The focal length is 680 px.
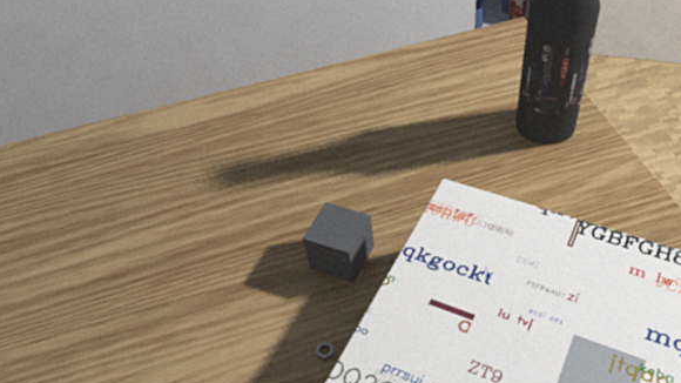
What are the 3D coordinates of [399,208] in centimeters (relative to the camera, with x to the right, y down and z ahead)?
(5.5, 1.6, 62.8)

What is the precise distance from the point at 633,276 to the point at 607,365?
2.94 inches

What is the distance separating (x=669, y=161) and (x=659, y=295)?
61.19 inches

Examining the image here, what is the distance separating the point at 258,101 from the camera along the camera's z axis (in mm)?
754

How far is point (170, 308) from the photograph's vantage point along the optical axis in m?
0.581

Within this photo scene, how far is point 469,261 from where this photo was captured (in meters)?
0.481

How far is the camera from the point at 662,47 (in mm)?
2080

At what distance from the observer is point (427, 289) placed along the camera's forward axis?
468 millimetres

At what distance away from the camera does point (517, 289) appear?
0.460m

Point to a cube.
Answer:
[338, 242]

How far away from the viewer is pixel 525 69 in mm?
625

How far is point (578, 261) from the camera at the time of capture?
1.542ft

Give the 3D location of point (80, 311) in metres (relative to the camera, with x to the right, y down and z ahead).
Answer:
(-0.218, 0.102, 0.589)

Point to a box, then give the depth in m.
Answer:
(543, 363), 0.420 m
